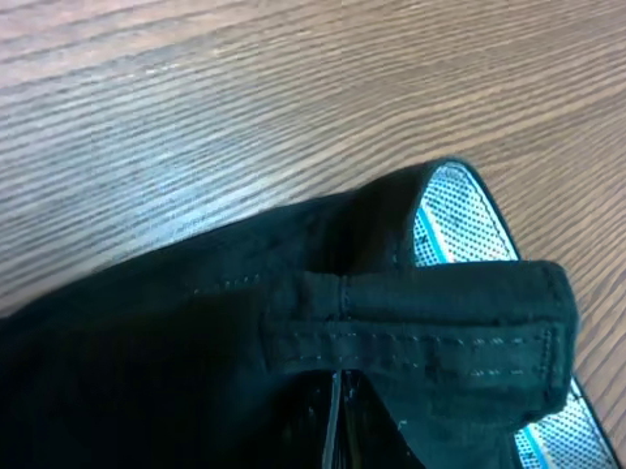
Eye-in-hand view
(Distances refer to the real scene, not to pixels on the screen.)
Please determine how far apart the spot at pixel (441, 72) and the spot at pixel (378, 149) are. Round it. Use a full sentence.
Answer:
The spot at pixel (441, 72) and the spot at pixel (378, 149) sit about 2 inches from each other.
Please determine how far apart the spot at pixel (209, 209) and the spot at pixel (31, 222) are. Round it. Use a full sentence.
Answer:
The spot at pixel (209, 209) and the spot at pixel (31, 222) sit about 2 inches from each other.
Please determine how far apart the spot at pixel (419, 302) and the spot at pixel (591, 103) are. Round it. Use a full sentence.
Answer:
The spot at pixel (419, 302) and the spot at pixel (591, 103) sit about 9 inches from each other.
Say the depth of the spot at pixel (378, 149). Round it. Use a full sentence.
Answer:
The depth of the spot at pixel (378, 149) is 7 inches.
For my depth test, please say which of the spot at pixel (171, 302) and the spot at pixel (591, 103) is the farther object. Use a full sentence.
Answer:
From the camera's viewpoint, the farther of the spot at pixel (171, 302) and the spot at pixel (591, 103) is the spot at pixel (591, 103).
